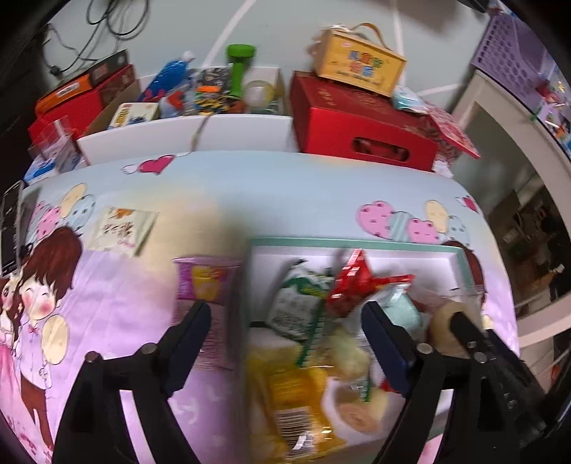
I need to know if the purple snack packet near (205, 282) is closer than 9 cm to the camera. Answer yes or no.
No
Distance from camera: which is greater, the surface at (289, 332) or the surface at (258, 281)? Answer in a sentence.
Between the surface at (289, 332) and the surface at (258, 281), the object deeper in the scene is the surface at (258, 281).
Check which of the cream packet near (121, 230) and the surface at (166, 88) is farther from the camera. Answer in a sentence.
Of the cream packet near (121, 230) and the surface at (166, 88), the one farther from the camera is the surface at (166, 88).
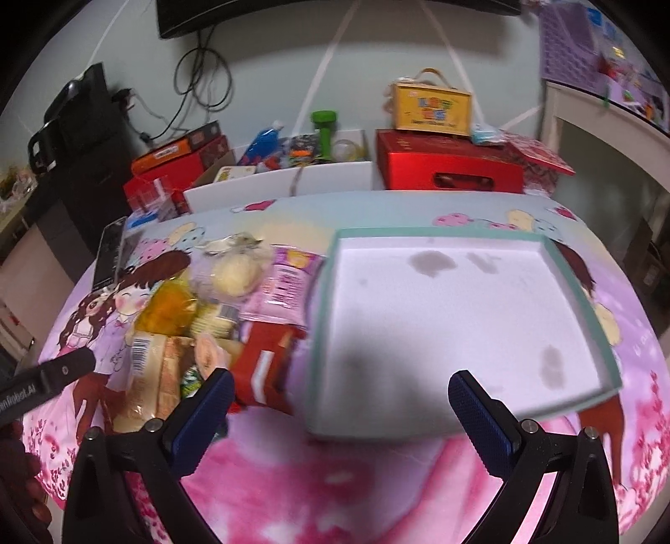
I need to know if the shallow white tray near (460, 309) is closer than 46 cm to the camera. Answer yes or no.
Yes
Distance from camera: which is greater, the surface at (352, 139) or the surface at (356, 362)? Answer in a sentence.
Between the surface at (352, 139) and the surface at (356, 362), the object deeper in the scene is the surface at (352, 139).
Check which of the pink packet near (287, 288) and the yellow carton near (431, 104) is farther from the camera. Answer in a sentence.
Of the pink packet near (287, 288) and the yellow carton near (431, 104), the one farther from the camera is the yellow carton.
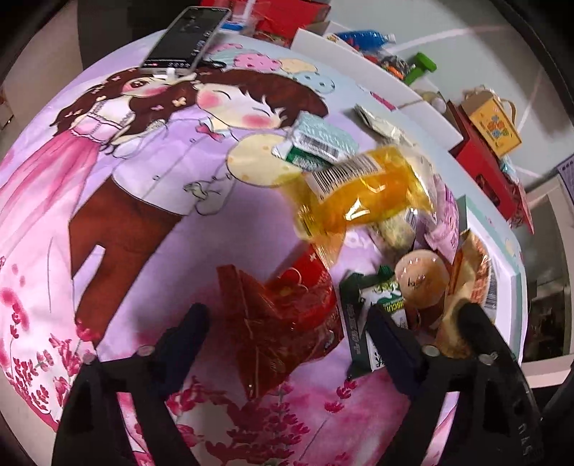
I need to know if the crumpled red packet near (283, 312) is closer than 16 cm to the camera. Answer yes or no.
Yes
Distance from camera: which is greater, the surface at (437, 340) or the round jelly cup near (422, 283)? Answer in a sentence.
Between the surface at (437, 340) and the round jelly cup near (422, 283), the object deeper in the scene is the round jelly cup near (422, 283).
